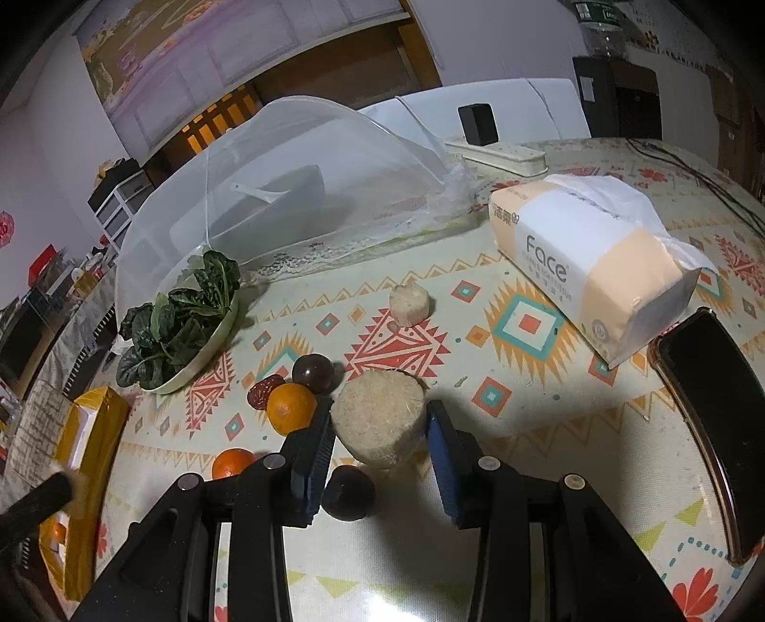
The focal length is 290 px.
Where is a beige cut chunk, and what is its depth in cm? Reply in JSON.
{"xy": [378, 411], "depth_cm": 10.9}
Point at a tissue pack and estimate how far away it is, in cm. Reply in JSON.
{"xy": [591, 240], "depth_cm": 11.9}
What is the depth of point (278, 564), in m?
0.045
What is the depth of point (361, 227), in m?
0.280
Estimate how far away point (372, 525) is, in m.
0.124
